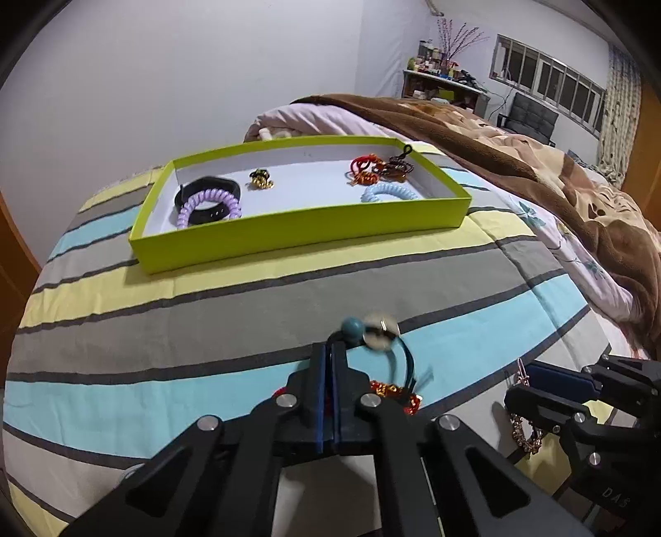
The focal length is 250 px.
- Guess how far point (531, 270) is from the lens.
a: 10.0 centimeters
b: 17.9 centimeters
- b
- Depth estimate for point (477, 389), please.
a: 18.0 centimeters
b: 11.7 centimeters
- b
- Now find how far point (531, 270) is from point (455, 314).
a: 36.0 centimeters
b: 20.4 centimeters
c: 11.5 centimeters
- c
